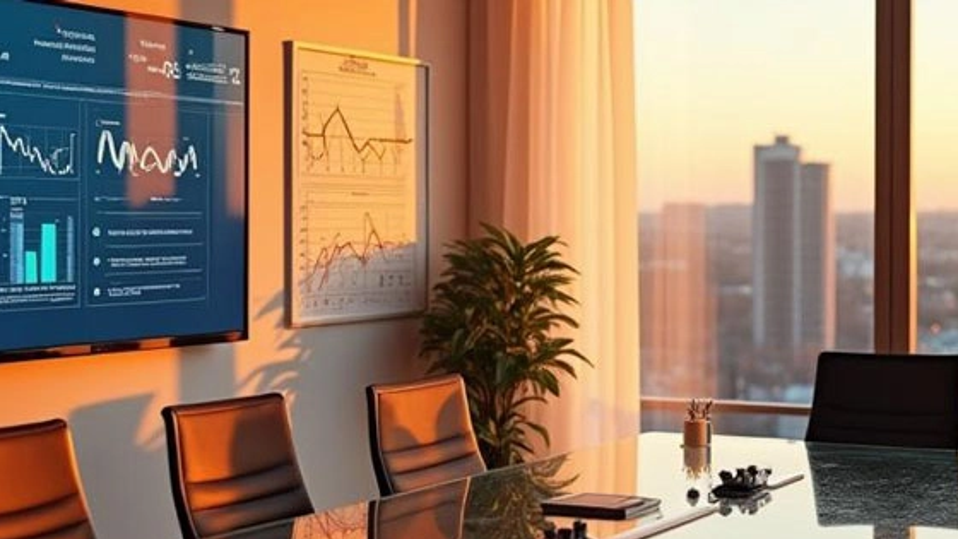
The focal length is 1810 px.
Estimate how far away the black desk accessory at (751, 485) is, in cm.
459.4
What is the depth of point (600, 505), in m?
4.293
